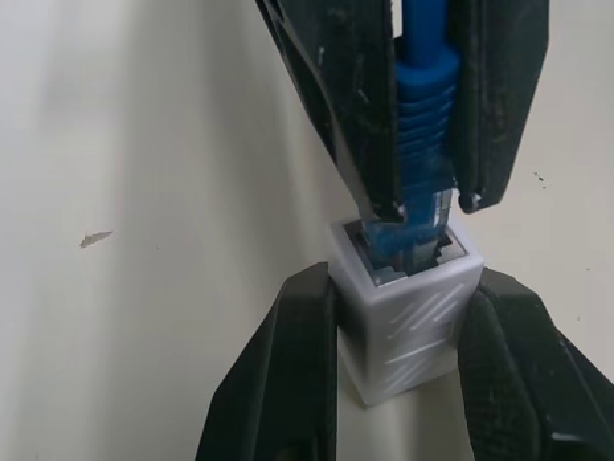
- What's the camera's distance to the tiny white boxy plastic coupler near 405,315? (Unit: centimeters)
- Approximately 8.0 cm.
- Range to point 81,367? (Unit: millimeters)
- Point 81,367 sits about 107 mm away.
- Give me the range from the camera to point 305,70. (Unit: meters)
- Roughly 0.057 m.
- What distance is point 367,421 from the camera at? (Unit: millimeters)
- Its depth is about 97 mm.
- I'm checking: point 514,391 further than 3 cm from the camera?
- yes
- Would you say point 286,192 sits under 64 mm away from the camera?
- no
